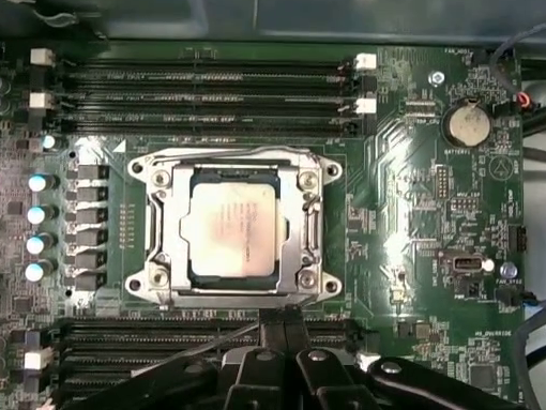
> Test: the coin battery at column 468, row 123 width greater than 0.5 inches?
yes
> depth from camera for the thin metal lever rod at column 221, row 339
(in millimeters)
Depth: 195 millimeters.
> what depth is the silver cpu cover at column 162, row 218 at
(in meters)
It's about 0.199 meters away.
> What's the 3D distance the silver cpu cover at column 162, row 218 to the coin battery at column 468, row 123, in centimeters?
The distance is about 15.3 centimeters.
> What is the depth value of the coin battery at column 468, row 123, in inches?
Depth: 8.0 inches.
